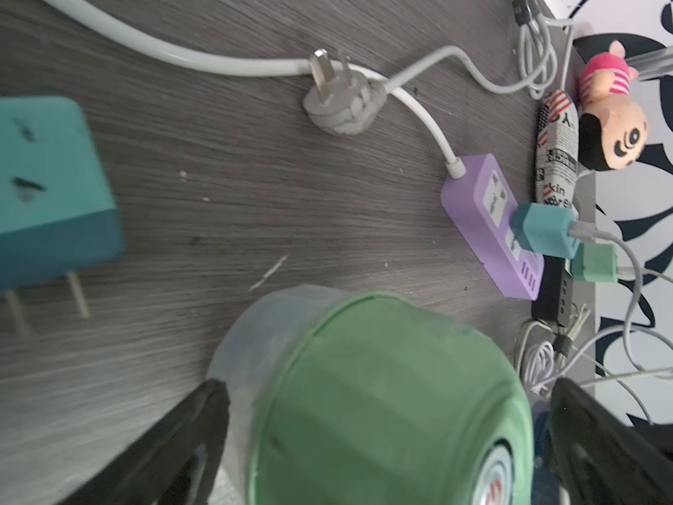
With a dark bar growing down from the image's top, would the plug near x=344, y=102 stay uncovered longer than the teal charger cube near x=7, y=217? -> no
A rangefinder aimed at the teal charger cube near x=7, y=217 accidentally measured the plug instead. Is the resulting reading for the teal charger cube near x=7, y=217 too low or too high? -> too high
Would shifting the teal charger cube near x=7, y=217 a little to the right in the picture bring it closer to the plug there? -> yes
Someone named the side of the teal charger cube near x=7, y=217 that the plug is on and got it right. Which side did they name, left or right? -> right
Suppose the teal charger cube near x=7, y=217 and the plug traded spots. Would the teal charger cube near x=7, y=217 then be farther from the camera than the plug? -> yes
Which of the plug or the teal charger cube near x=7, y=217 leaves more empty space between itself and the top of the image? -> the teal charger cube
